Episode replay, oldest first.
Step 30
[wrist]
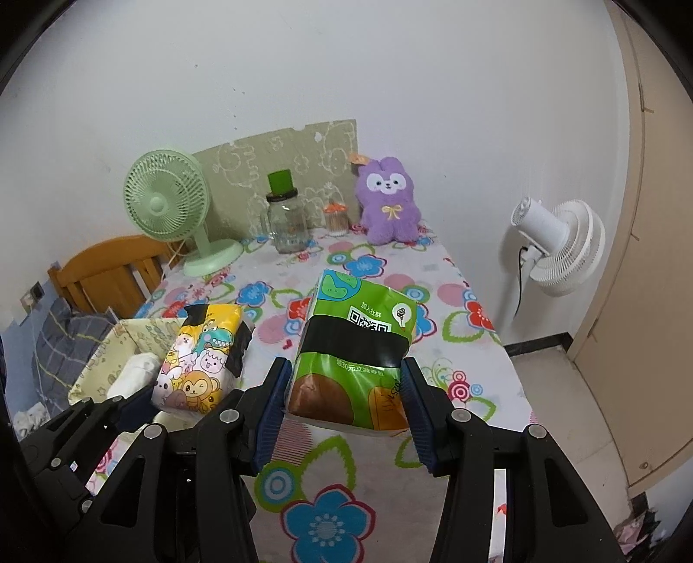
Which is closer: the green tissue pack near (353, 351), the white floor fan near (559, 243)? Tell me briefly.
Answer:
The green tissue pack, it seems.
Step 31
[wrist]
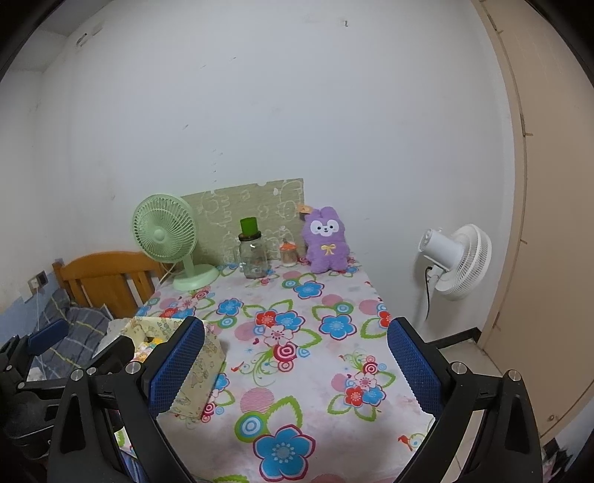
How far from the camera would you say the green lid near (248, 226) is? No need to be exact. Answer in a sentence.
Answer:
I'd estimate 67 centimetres.
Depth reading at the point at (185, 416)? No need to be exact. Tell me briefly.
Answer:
28 centimetres from the camera.
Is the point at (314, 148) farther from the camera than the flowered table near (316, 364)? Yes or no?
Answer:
Yes.
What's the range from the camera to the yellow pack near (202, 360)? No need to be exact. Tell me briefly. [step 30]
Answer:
Close to 13 centimetres.
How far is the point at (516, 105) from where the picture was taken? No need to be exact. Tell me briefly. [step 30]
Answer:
Close to 48 centimetres.
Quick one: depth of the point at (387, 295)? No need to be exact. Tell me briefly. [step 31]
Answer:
Roughly 92 centimetres from the viewpoint.
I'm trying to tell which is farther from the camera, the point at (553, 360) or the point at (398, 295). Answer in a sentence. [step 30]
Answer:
The point at (553, 360) is more distant.
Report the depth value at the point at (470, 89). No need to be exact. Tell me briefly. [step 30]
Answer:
About 47 centimetres from the camera.
